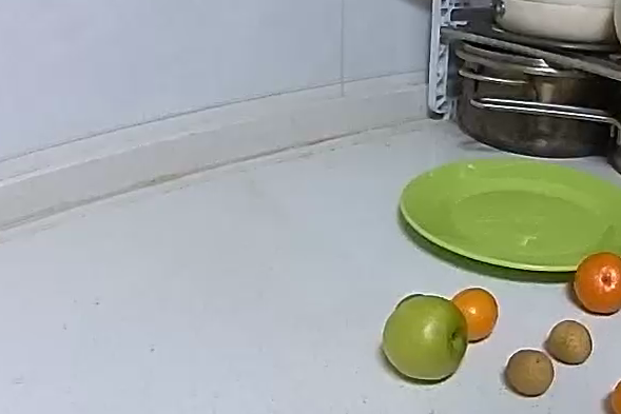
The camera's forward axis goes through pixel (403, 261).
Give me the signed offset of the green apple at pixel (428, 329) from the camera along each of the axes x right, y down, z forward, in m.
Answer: (0.015, 0.033, 0.366)
